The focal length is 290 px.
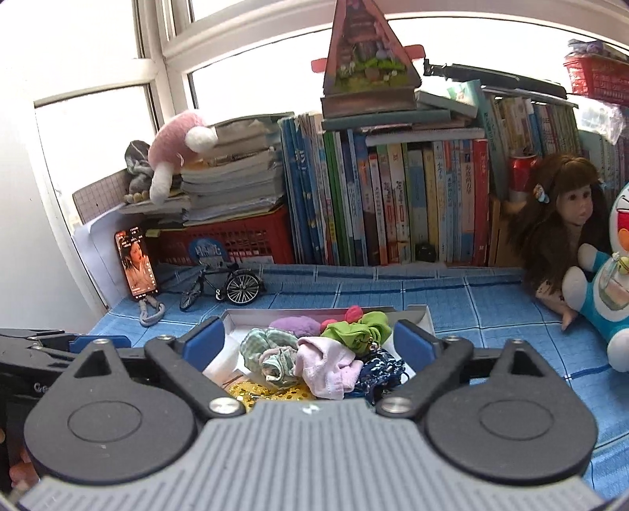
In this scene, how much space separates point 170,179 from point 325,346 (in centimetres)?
43.4

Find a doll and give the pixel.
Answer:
[569, 219]

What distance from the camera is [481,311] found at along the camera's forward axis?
0.378 m

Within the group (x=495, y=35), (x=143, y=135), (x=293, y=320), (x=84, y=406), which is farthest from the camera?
(x=143, y=135)

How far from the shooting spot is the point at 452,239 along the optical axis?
1.665ft

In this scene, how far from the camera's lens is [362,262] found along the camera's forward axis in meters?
0.564

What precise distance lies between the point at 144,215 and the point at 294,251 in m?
0.364

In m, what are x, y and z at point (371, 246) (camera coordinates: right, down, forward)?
(0.107, -0.016, 0.550)

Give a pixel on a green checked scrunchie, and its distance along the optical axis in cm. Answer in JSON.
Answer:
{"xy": [268, 350], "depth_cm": 32.1}

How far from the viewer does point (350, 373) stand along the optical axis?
280mm

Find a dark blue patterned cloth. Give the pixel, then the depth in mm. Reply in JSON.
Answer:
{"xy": [384, 370], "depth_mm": 285}

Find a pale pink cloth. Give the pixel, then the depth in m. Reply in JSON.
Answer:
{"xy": [327, 368], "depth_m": 0.268}

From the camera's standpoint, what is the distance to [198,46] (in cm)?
59.3

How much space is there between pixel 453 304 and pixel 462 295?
0.102 ft

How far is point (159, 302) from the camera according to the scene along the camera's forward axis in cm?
52.2

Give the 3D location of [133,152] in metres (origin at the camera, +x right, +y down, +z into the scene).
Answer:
(-0.442, -0.249, 0.593)

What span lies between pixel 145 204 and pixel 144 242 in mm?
94

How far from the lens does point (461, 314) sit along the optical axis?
38.4cm

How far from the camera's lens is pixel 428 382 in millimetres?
64

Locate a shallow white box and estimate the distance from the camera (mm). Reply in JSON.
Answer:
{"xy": [428, 318], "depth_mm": 357}

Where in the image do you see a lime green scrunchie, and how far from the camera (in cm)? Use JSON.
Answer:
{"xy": [355, 332], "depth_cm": 30.6}

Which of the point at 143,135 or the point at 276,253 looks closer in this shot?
the point at 276,253

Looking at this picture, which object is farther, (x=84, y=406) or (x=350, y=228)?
(x=350, y=228)
